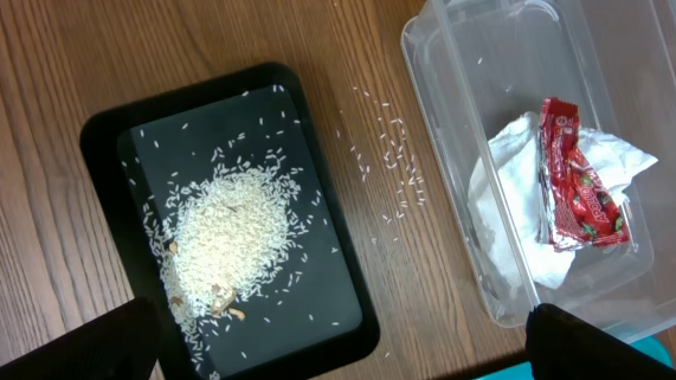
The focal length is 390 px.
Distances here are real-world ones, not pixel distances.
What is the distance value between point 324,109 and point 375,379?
27.0 cm

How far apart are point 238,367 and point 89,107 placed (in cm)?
27.8

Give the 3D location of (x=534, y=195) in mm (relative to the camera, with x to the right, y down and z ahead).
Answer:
(178, 5, 343)

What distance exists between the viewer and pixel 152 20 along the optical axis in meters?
0.35

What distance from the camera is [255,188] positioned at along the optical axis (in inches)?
14.23

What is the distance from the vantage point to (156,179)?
1.162 feet

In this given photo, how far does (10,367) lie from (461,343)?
39.4 centimetres

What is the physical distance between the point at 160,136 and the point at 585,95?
1.383ft

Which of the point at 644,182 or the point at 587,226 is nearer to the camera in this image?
the point at 587,226

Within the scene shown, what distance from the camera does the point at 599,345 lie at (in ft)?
0.23

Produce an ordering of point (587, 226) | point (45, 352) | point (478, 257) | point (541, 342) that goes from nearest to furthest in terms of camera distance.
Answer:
point (45, 352), point (541, 342), point (587, 226), point (478, 257)

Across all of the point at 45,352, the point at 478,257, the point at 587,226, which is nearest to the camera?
the point at 45,352

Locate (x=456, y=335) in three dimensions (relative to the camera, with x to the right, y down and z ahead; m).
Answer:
(0.120, 0.148, 0.389)

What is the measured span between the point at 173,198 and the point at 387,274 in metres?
0.21

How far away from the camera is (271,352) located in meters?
0.37

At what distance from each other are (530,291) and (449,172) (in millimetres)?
137

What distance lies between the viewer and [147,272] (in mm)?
350

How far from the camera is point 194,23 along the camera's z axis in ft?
1.17

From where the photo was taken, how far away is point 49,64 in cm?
34.6

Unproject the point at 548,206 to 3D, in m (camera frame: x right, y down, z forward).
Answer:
(0.185, 0.014, 0.332)

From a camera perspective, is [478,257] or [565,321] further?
[478,257]

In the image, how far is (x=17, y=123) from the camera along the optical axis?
13.58 inches
